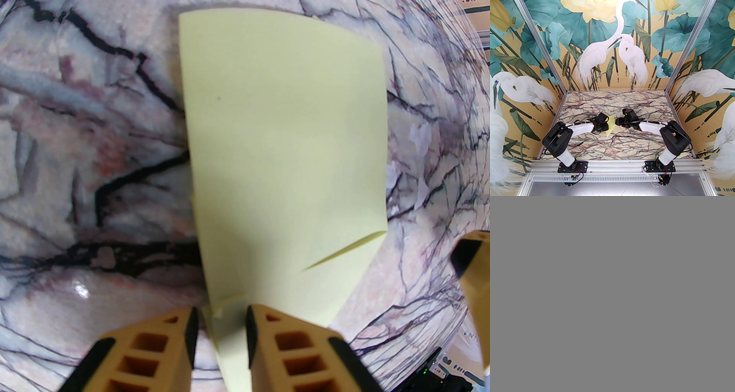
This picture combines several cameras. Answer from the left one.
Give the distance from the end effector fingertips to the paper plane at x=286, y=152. 0.07 metres.
